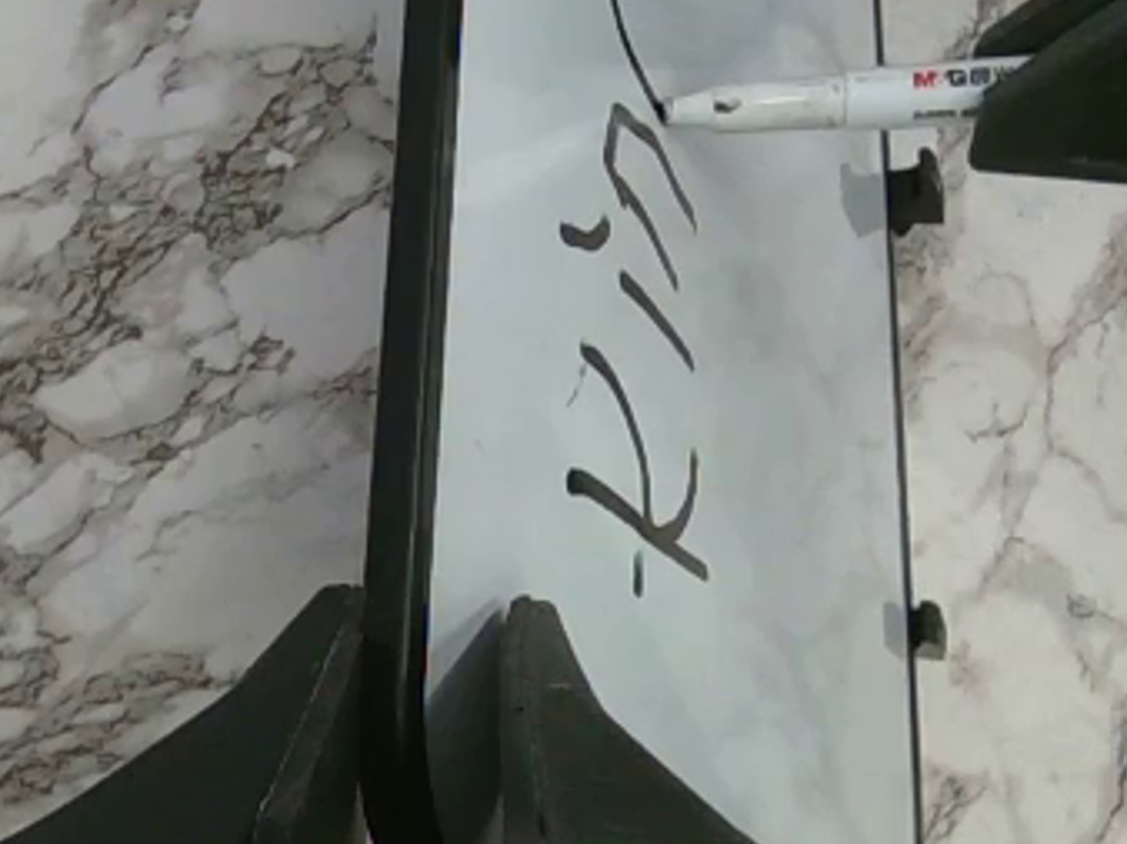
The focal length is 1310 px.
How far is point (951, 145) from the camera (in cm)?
48.2
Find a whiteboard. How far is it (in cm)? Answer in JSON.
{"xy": [665, 455], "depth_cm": 19.9}
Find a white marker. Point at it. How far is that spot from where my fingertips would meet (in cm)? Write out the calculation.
Where the fingertips would meet: at (422, 638), depth ≈ 14.9 cm
White marker: at (881, 98), depth ≈ 20.6 cm
Forward = object depth - fingertip depth = 20.6 - 14.9 = 5.7 cm
Right of the fingertips ≈ 7.0 cm
Down from the fingertips ≈ -7.8 cm
Straight-line distance = √(forward² + right² + down²) = √(5.7² + 7.0² + (-7.8)²) = 11.9 cm
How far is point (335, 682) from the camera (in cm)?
11.4
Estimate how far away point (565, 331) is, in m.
0.170
